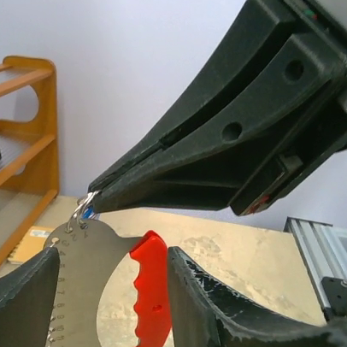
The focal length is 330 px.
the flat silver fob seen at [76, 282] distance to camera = 19.1 cm
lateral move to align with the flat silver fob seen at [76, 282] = Left by 2.3 cm
